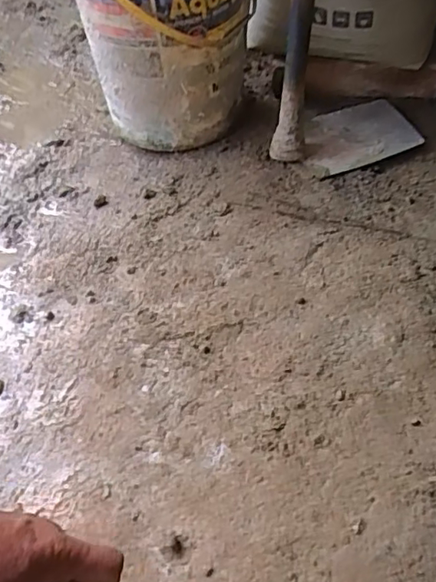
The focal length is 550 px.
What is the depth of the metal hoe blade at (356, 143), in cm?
103.5
